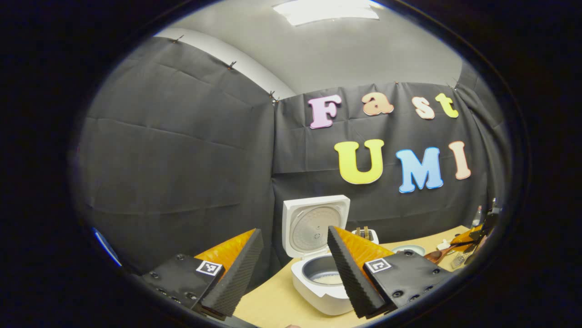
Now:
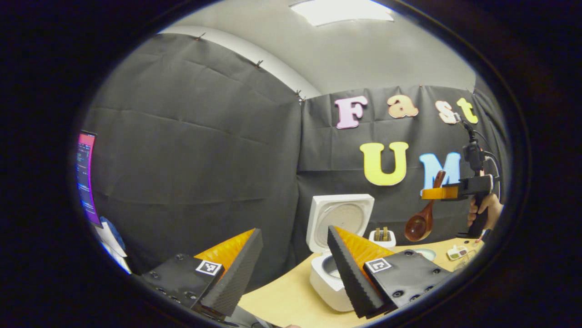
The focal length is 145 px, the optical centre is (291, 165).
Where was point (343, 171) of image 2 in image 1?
[318, 171]
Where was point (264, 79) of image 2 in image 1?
[236, 81]
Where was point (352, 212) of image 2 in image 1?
[328, 215]
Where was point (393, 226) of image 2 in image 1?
[372, 224]
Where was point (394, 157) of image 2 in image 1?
[370, 155]
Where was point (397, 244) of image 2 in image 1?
[380, 243]
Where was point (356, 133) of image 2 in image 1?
[330, 132]
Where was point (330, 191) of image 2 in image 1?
[305, 193]
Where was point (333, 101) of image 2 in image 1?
[307, 101]
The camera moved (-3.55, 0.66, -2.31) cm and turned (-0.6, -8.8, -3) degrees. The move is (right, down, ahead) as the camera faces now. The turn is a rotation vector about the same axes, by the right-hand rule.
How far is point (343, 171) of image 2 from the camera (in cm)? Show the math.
Match in image 1: (318, 171)
Lens distortion: small
Corrected for the turn = (318, 171) rotated by (0.6, 8.8, 3) degrees = (342, 172)
Shift in x = 342 − 343 = -1 px, too small to triangulate
Depth by eye ≈ 104.3 cm
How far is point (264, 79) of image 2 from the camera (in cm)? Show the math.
Match in image 1: (236, 81)
Lens distortion: too large to triangulate
Depth by eye ≈ 103.0 cm
